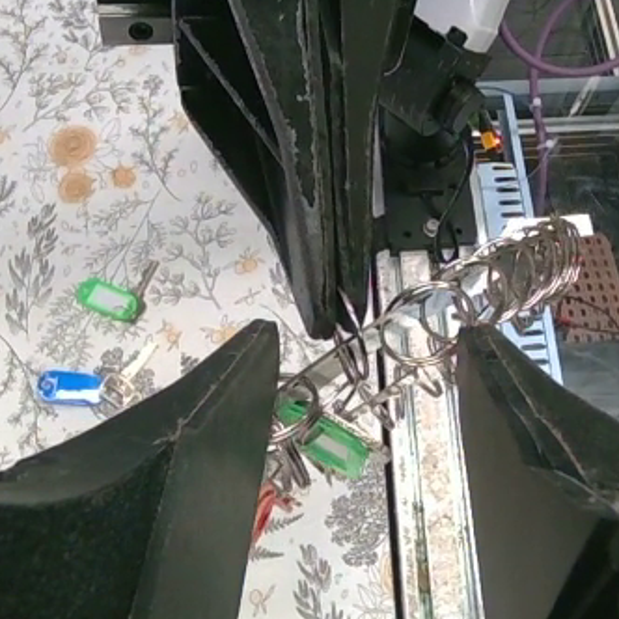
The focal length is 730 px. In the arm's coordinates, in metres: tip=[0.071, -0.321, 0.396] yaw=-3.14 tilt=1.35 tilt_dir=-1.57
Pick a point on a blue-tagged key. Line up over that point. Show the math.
Blue-tagged key: pixel (60, 386)
Going straight down, the gripper lands at: (362, 339)
Offset right in the image ≈ -0.213 m
Offset up in the image ≈ 0.094 m, after correcting for the viewing angle (in raw pixels, the point is below the landing spot)
Image right, in the arm's axes = (cos(yaw), sin(yaw)) = (cos(-3.14), sin(-3.14)) = (-1.000, -0.002)
Image up, in the arm's axes = (-sin(yaw), cos(yaw)) = (0.002, -1.000)
Move = offset right · image right + offset up · image up = -0.213 · (-1.000, -0.002) + 0.094 · (0.002, -1.000) = (0.213, -0.094) m
New position = tip + move = (0.071, -0.321) + (0.213, -0.094) = (0.284, -0.415) m
Distance to move = √(0.213² + (-0.094)²) = 0.233 m
Lined up before the move (within 0.02 m)? 0.233 ≥ 0.02, so no
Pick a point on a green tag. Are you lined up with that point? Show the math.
Green tag: pixel (109, 301)
Going straight down, the gripper lands at: (362, 339)
Offset right in the image ≈ -0.191 m
Offset up in the image ≈ 0.162 m
Image right, in the arm's axes = (cos(yaw), sin(yaw)) = (cos(-3.14), sin(-3.14)) = (-1.000, -0.002)
Image up, in the arm's axes = (-sin(yaw), cos(yaw)) = (0.002, -1.000)
Move = offset right · image right + offset up · image up = -0.191 · (-1.000, -0.002) + 0.162 · (0.002, -1.000) = (0.191, -0.162) m
New position = tip + move = (0.071, -0.321) + (0.191, -0.162) = (0.262, -0.483) m
Distance to move = √(0.191² + (-0.162)²) = 0.250 m
Lined up (within 0.02 m)? 0.250 ≥ 0.02, so no
